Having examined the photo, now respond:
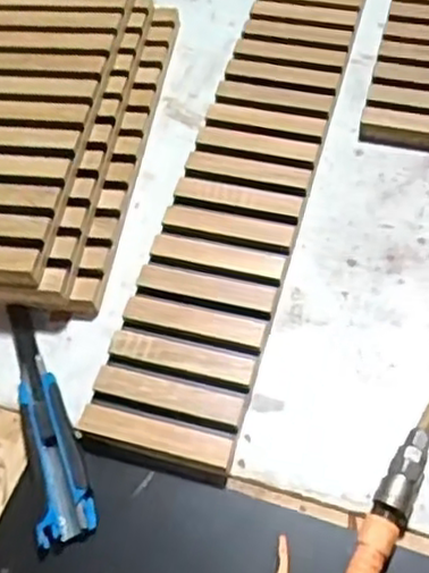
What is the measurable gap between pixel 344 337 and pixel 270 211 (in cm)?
12.5

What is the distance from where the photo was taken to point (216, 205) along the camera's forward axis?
63.2 centimetres

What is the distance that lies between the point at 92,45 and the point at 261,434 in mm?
386

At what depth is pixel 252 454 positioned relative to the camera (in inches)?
21.47

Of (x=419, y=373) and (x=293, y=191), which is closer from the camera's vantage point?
(x=419, y=373)

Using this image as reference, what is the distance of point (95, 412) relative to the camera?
54.9 cm

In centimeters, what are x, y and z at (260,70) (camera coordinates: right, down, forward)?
(4.5, -21.0, 70.7)

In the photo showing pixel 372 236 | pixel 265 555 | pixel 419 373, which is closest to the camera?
pixel 265 555

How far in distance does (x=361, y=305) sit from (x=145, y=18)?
370 mm

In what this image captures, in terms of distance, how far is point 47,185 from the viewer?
610mm

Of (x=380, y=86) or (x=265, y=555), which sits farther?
(x=380, y=86)

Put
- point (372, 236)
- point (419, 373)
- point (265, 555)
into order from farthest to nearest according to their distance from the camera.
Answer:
point (372, 236), point (419, 373), point (265, 555)

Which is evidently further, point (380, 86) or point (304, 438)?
point (380, 86)

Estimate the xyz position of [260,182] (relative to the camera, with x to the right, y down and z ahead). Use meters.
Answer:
(0.040, -0.092, 0.647)

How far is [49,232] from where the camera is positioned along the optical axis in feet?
1.93

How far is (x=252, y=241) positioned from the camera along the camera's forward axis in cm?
61.2

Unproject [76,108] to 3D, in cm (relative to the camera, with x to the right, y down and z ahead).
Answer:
(-12.1, -15.6, 64.4)

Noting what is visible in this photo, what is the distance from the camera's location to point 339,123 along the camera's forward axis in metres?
0.68

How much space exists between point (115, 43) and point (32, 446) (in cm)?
37.4

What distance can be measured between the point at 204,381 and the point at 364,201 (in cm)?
21.7

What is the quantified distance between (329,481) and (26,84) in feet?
1.41

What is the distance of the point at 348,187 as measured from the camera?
649 millimetres

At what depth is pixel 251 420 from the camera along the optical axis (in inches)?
21.84
